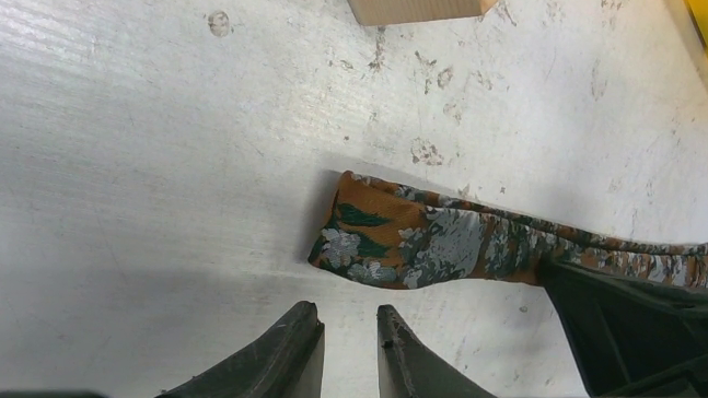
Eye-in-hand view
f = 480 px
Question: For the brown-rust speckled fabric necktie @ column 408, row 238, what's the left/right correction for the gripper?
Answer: 22 mm to the right

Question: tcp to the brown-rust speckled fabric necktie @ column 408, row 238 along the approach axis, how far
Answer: 40 mm

